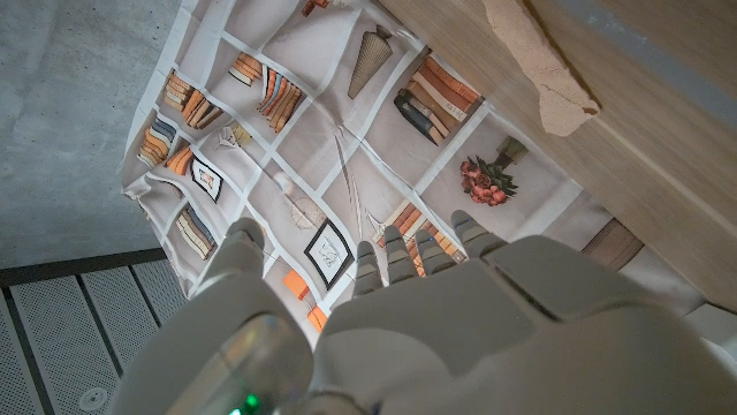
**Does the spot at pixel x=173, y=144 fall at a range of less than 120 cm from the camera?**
Yes

